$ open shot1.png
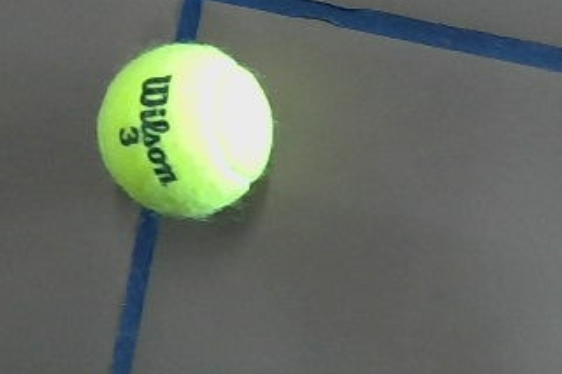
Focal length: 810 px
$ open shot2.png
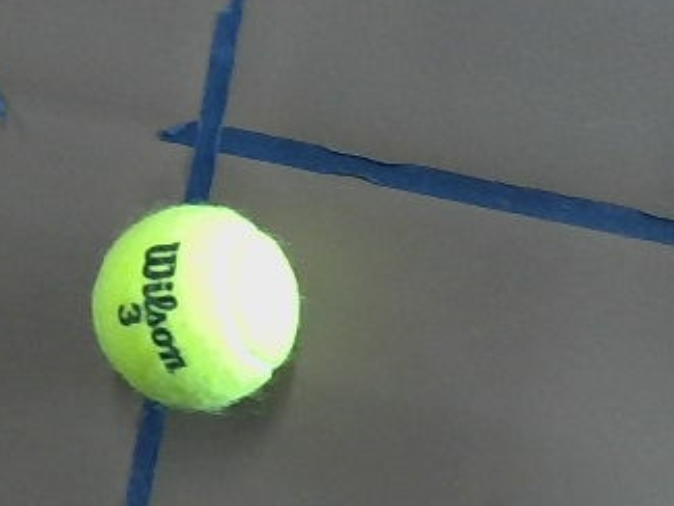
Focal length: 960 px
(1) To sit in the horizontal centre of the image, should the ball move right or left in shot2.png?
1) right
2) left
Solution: 1)
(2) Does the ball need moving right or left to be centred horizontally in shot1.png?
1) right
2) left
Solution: 1)
